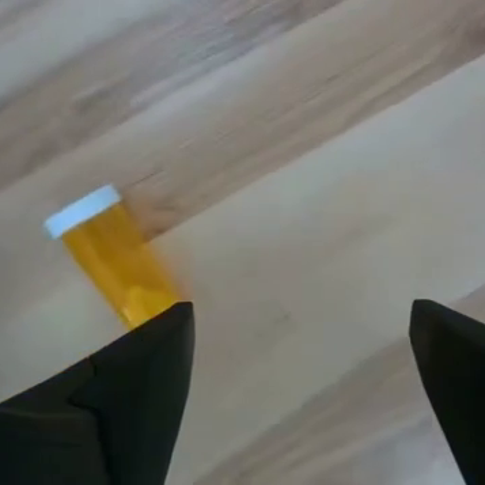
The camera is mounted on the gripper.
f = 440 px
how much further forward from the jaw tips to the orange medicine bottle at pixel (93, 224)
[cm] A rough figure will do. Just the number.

6

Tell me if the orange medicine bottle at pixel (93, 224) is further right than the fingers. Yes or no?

no

